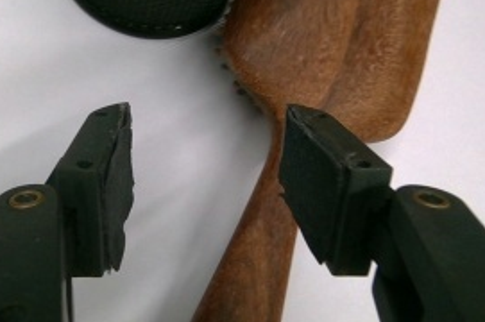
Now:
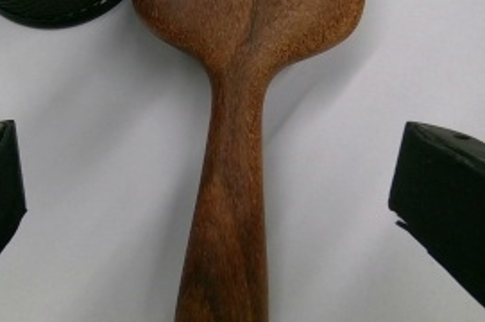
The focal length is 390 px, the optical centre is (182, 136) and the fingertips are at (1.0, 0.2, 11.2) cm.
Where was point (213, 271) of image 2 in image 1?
[238, 313]
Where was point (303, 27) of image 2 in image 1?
[365, 117]
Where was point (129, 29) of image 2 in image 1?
[192, 60]
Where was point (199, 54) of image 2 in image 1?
[274, 107]
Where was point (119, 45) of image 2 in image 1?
[179, 71]
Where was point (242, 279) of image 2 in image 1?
out of view
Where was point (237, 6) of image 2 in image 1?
[320, 78]
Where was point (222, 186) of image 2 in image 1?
[265, 233]
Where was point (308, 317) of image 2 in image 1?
out of view
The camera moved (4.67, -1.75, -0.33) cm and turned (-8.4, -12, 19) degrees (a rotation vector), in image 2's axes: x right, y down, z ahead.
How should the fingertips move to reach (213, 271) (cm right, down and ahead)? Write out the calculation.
Match in image 1: (238, 313)
Lens distortion: small
Without the rotation = (238, 313) rotated by (8.4, 12, -19) degrees = (366, 217)
Shift in x = 366 − 213 = 153 px
Pixels from centre = 366 − 182 = 184 px
Depth = (focal length × move right − pixels from centre × move ahead) ÷ shift = (390 × 4.67 − 184 × (-0.33)) ÷ 153 = (1821.3 − (-60.72)) ÷ 153 = 1882.02 ÷ 153 = 12.3 cm
Right of the camera = (x − centre x) × depth ÷ focal length = (213 − 182) × 12.3 ÷ 390 = 1.0 cm
Down from the camera = (y − centre y) × depth ÷ focal length = (271 − 136) × 12.3 ÷ 390 = 4.3 cm
From the fingertips = (right, down, depth) − fingertips = (1.0, 4.3, 12.3) − (1.0, 0.2, 11.2) = (0.0, 4.1, 1.1) cm
Is that point where the fingertips would close? no
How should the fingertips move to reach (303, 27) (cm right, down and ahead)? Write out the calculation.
Match in image 1: (365, 117)
Lens distortion: small
Without the rotation = (365, 117) rotated by (8.4, 12, -19) degrees = (454, -31)
Shift in x = 454 − 303 = 151 px
Pixels from centre = 454 − 182 = 272 px
Depth = (focal length × move right − pixels from centre × move ahead) ÷ shift = (390 × 4.67 − 272 × (-0.33)) ÷ 151 = (1821.3 − (-89.76)) ÷ 151 = 1911.06 ÷ 151 = 12.7 cm
Right of the camera = (x − centre x) × depth ÷ focal length = (303 − 182) × 12.7 ÷ 390 = 3.9 cm
Down from the camera = (y − centre y) × depth ÷ focal length = (27 − 136) × 12.7 ÷ 390 = -3.5 cm
From the fingertips = (right, down, depth) − fingertips = (3.9, -3.5, 12.7) − (1.0, 0.2, 11.2) = (2.9, -3.7, 1.5) cm
Is that point where the fingertips would close? no
